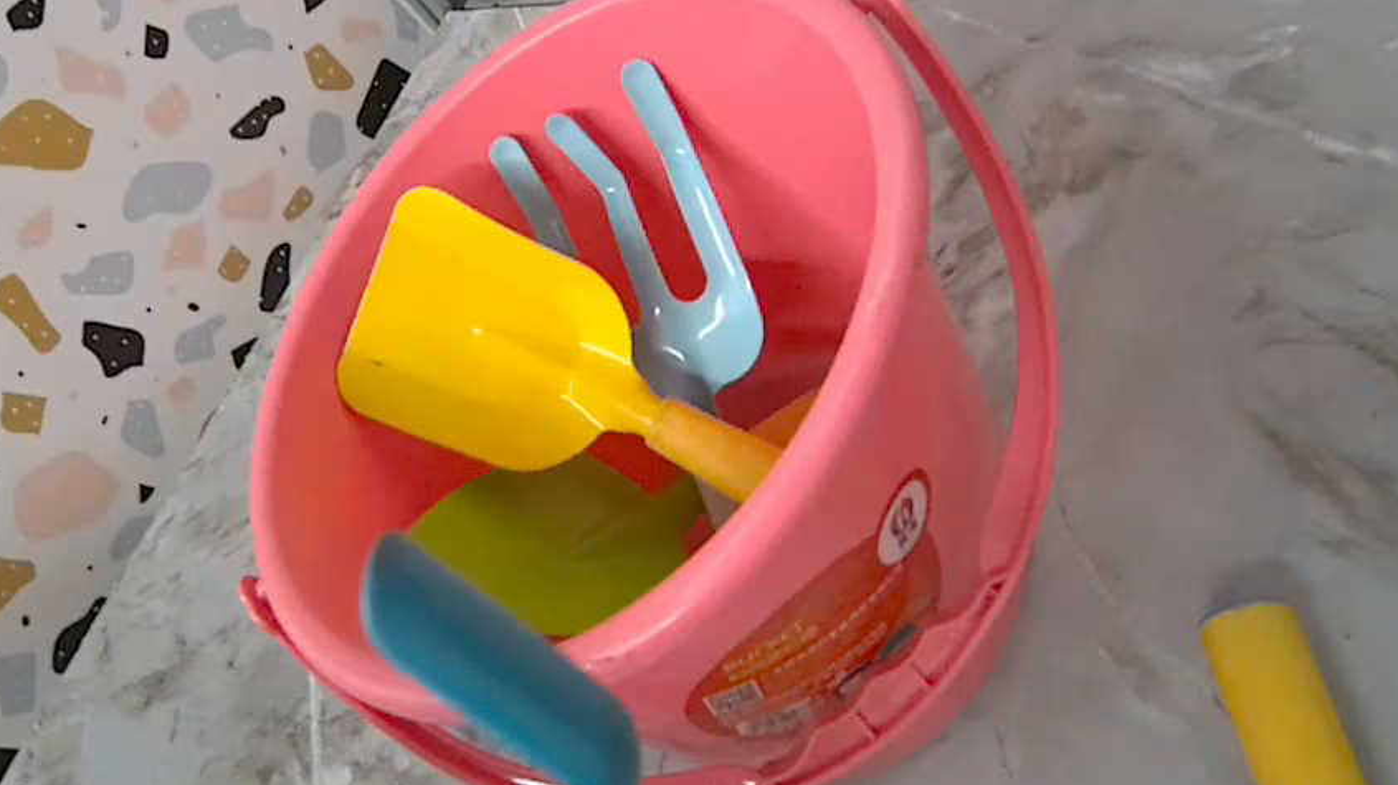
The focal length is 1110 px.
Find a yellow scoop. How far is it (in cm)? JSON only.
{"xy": [485, 359], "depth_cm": 35.7}
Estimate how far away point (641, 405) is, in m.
0.35
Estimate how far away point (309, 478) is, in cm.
33.2
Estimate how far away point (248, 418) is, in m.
0.68
